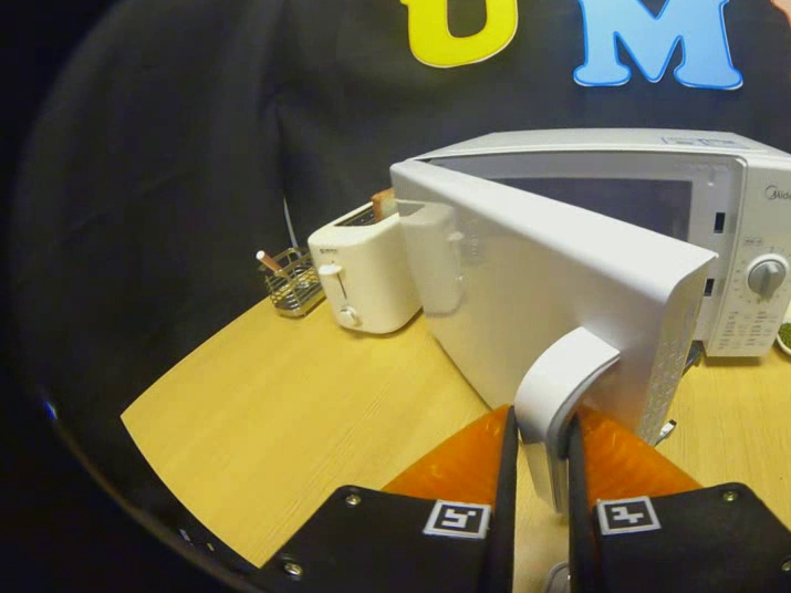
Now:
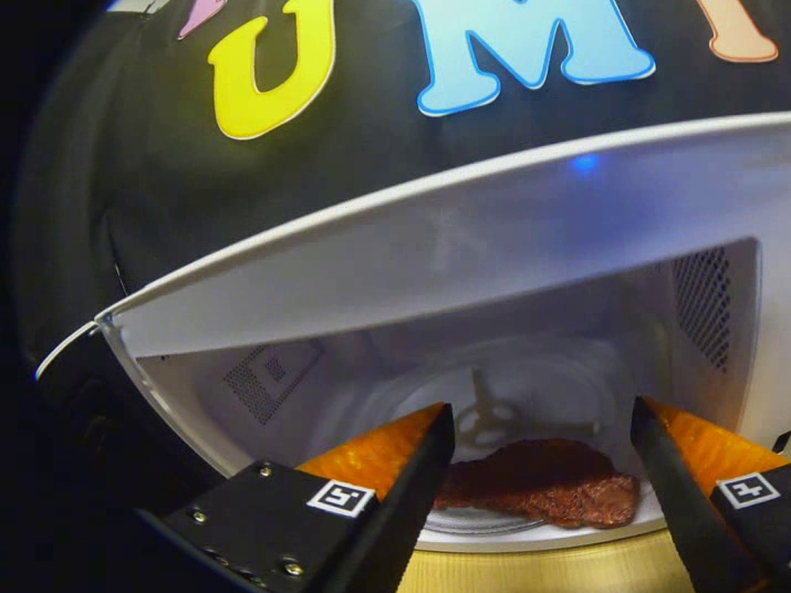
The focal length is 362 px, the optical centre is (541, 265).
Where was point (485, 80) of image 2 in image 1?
[621, 69]
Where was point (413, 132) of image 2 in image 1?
[568, 92]
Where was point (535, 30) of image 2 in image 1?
[662, 41]
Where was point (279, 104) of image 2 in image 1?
[469, 49]
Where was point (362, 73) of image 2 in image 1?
[533, 42]
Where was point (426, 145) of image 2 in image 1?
[575, 103]
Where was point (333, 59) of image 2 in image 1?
[516, 27]
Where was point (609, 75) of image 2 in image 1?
[706, 83]
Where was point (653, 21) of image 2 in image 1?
[750, 48]
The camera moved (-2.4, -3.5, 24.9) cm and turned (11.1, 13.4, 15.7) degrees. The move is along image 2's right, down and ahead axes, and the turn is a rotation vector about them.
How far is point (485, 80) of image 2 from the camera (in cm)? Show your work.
In image 1: (621, 69)
Lens distortion: too large to triangulate
Depth ≈ 41.3 cm
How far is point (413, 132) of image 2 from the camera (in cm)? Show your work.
In image 1: (568, 92)
Lens distortion: too large to triangulate
Depth ≈ 42.6 cm
